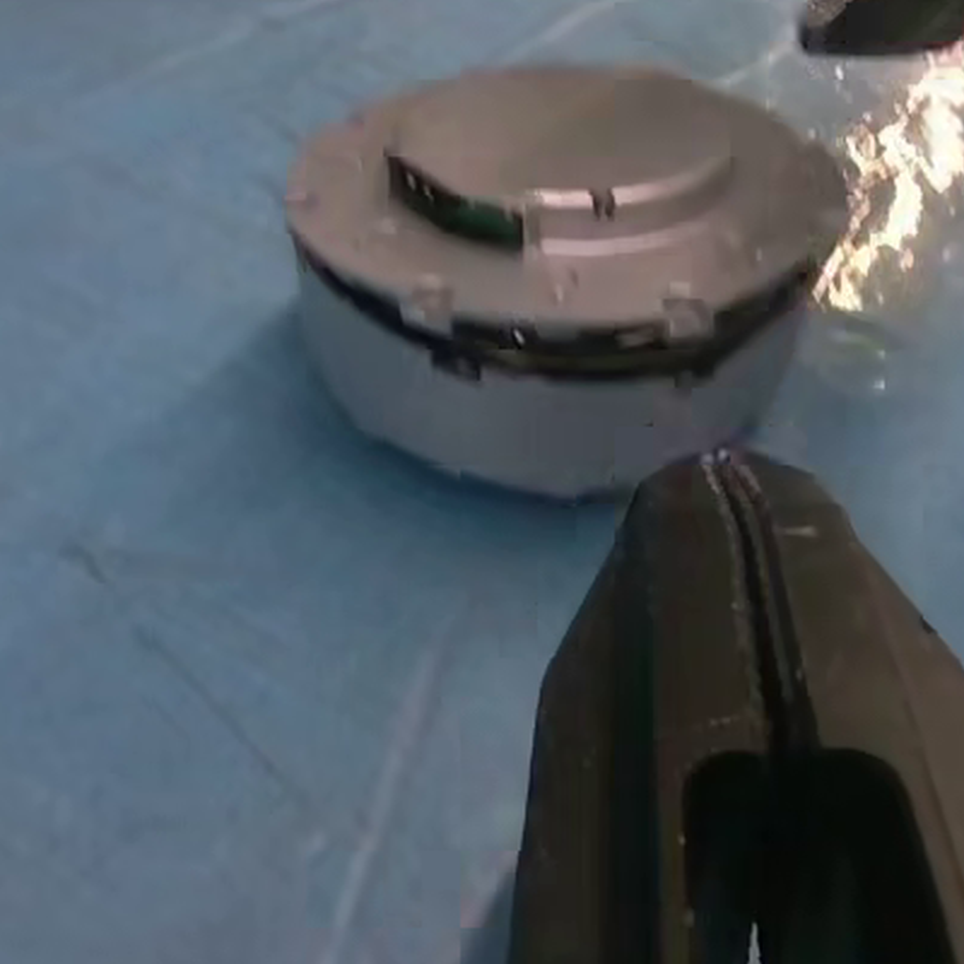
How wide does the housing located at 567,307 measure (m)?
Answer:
about 0.080 m
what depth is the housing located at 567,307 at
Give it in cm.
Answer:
about 13.4 cm
